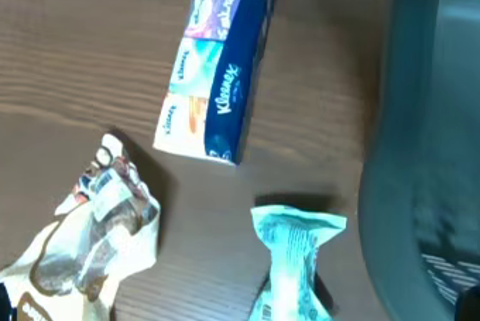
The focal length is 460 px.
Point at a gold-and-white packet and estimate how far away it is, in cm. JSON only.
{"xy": [81, 266], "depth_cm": 44.2}
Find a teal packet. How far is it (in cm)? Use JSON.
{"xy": [292, 275], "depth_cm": 38.6}
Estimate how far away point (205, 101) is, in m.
0.412
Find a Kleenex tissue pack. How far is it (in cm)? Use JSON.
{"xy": [228, 33], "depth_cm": 41.7}
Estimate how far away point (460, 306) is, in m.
0.095
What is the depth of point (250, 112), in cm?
46.7
